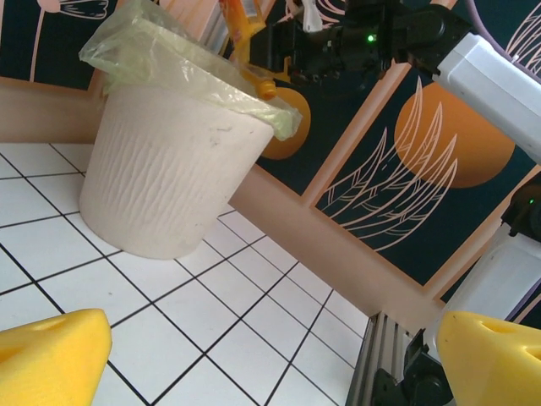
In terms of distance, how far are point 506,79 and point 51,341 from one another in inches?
17.61

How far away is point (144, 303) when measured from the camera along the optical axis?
0.451 metres

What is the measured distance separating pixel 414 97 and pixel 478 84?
1.171 feet

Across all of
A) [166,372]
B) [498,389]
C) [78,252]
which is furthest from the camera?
[78,252]

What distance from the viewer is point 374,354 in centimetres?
63.6

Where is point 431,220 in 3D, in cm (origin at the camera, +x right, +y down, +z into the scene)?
(35.6, 3.4, 72.8)

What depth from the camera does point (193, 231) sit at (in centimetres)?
52.2

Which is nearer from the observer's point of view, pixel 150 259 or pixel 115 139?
pixel 115 139

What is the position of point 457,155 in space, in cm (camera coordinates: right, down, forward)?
(39.2, -10.3, 68.8)

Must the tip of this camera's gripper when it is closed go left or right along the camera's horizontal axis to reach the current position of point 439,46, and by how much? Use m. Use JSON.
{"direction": "right", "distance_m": 0.189}

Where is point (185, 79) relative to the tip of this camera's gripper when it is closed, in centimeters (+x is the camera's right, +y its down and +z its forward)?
(-9.6, -17.7, 28.6)

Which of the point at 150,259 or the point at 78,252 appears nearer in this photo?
the point at 78,252

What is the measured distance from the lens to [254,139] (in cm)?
45.3

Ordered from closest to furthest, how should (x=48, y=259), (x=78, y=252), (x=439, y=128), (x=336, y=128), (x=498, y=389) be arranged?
(x=498, y=389) < (x=48, y=259) < (x=78, y=252) < (x=439, y=128) < (x=336, y=128)

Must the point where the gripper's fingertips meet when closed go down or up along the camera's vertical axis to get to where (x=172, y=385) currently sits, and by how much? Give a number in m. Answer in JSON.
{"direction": "down", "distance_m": 0.171}

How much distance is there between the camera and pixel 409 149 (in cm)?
72.2

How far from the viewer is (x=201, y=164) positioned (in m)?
0.435

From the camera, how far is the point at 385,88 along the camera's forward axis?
72.1 centimetres

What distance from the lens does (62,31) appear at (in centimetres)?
55.2

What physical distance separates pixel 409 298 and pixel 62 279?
0.695m

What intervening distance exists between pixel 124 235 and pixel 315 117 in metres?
0.508

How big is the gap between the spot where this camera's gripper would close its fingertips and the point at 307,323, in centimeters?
54.7

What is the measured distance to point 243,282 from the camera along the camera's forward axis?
0.609 m

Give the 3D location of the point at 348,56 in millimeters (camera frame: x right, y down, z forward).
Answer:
(101, -188, 421)

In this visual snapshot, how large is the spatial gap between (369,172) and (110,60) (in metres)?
0.568

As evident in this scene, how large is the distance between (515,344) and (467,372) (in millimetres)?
16

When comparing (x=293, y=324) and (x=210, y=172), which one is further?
(x=293, y=324)
